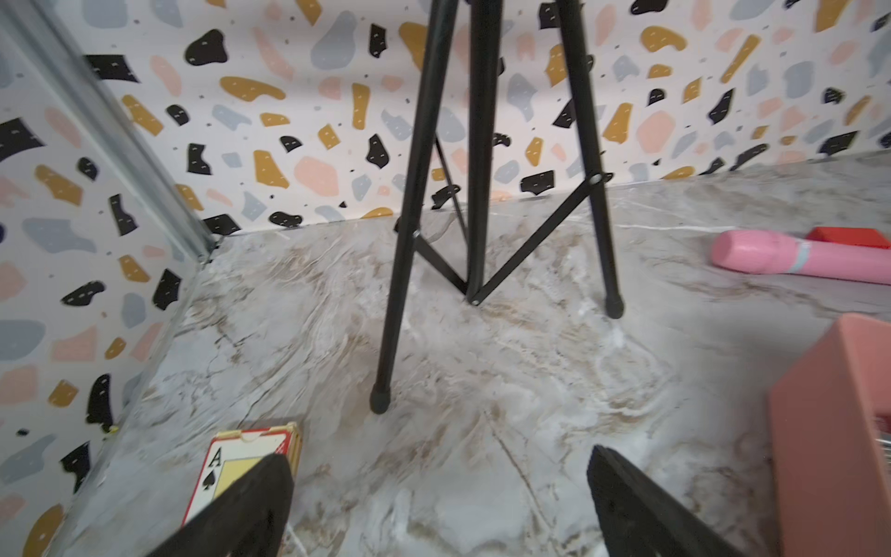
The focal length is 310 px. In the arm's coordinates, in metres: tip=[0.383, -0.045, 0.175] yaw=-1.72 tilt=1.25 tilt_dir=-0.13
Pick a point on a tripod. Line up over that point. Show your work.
Tripod: at (476, 192)
Where the gripper would land: (456, 547)
Error right in the image ≈ 0.026 m
Error up in the image ≈ 0.180 m
Image right, in the arm's axes = (cos(yaw), sin(yaw)) = (cos(-1.72), sin(-1.72)) = (-0.149, -0.989)
Image up, in the arm's axes = (-sin(yaw), cos(yaw)) = (0.989, -0.149)
Move = error right × image right + error up × image up = 0.026 × (-0.149, -0.989) + 0.180 × (0.989, -0.149) = (0.174, -0.053) m
Goal = tip + move = (0.383, -0.045) + (0.174, -0.053) = (0.557, -0.098) m
Length of the move = √(0.174² + (-0.053)²) = 0.182 m
Lined up to begin with (within 0.02 m)? 0.182 ≥ 0.02, so no
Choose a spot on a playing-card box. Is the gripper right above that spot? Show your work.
Playing-card box: at (246, 457)
Where the gripper would land: (456, 547)
Error right in the image ≈ -0.155 m
Error up in the image ≈ 0.049 m
Image right, in the arm's axes = (cos(yaw), sin(yaw)) = (cos(-1.72), sin(-1.72)) = (-0.149, -0.989)
Image up, in the arm's axes = (-sin(yaw), cos(yaw)) = (0.989, -0.149)
Move = error right × image right + error up × image up = -0.155 × (-0.149, -0.989) + 0.049 × (0.989, -0.149) = (0.072, 0.146) m
Goal = tip + move = (0.383, -0.045) + (0.072, 0.146) = (0.455, 0.101) m
Length of the move = √(0.072² + 0.146²) = 0.163 m
Lined up (within 0.02 m)? 0.163 ≥ 0.02, so no
